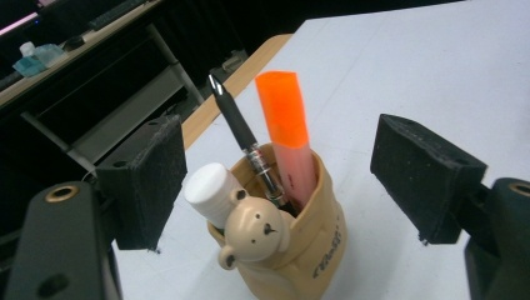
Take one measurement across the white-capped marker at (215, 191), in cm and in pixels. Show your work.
Physical size ≈ 2.4 cm
Endpoints: (197, 210), (232, 175)
Size in pixels = √((232 - 197)² + (210 - 175)²) = 49 px
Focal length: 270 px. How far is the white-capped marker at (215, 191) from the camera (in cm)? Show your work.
Depth = focal length · physical size / size in pixels = 270 · 2.4 / 49 = 13.2 cm
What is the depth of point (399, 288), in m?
0.165
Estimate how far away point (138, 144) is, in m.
0.085
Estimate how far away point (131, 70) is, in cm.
150.7
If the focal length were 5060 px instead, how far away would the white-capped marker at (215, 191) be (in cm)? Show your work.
Depth = focal length · physical size / size in pixels = 5060 · 2.4 / 49 = 247.8 cm
